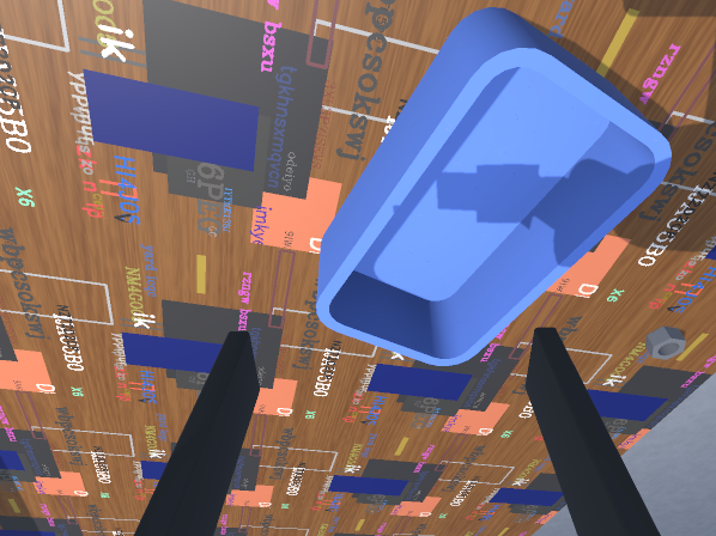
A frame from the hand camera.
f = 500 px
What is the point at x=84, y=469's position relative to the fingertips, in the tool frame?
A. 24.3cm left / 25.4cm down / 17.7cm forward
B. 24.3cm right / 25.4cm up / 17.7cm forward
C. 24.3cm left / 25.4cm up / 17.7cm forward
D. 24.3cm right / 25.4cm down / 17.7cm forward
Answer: A.
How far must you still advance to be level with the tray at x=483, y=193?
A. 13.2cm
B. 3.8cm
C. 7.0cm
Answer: A.
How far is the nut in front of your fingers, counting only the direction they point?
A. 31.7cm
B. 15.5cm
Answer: B.
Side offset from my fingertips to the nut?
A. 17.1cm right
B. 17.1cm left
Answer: A.
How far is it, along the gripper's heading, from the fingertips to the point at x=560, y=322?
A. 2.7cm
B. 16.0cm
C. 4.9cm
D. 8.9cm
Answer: B.
